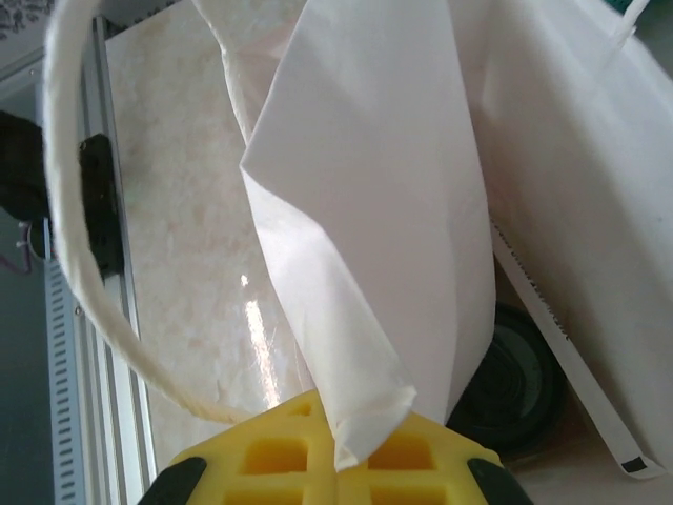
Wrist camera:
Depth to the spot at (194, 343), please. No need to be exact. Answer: 436 millimeters
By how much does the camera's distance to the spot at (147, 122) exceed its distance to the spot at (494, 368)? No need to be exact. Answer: 299 millimeters
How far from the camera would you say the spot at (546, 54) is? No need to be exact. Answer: 166 millimeters
